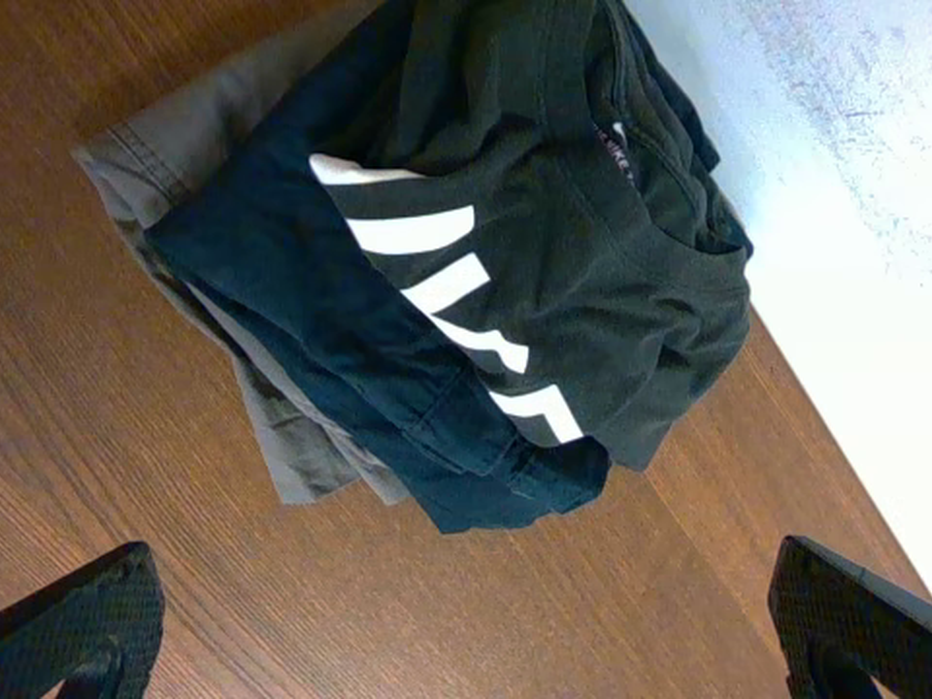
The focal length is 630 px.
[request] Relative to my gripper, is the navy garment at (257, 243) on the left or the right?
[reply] Left
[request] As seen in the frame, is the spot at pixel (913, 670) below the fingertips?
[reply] Yes
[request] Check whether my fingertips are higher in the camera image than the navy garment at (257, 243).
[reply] No
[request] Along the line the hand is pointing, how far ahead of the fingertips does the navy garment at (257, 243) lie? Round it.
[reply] 20 cm
